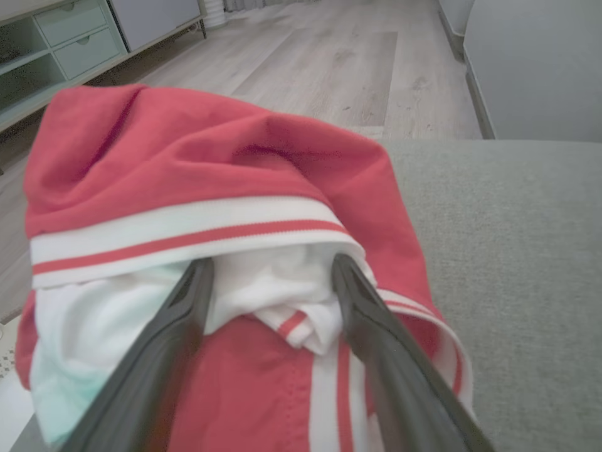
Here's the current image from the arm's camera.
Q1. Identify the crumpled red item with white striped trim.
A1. It is a piece of clothing.

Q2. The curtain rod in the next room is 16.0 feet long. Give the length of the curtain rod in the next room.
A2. The curtain rod in the next room is 16.0 feet long.

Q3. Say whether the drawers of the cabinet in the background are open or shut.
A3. They are shut

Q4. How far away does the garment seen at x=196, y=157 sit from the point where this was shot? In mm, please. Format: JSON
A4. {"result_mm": 101}

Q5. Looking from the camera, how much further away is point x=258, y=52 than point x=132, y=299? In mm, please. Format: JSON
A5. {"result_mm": 1879}

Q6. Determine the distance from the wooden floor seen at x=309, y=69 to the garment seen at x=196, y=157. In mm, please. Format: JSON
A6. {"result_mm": 1691}

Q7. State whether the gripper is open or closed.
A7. Partly open

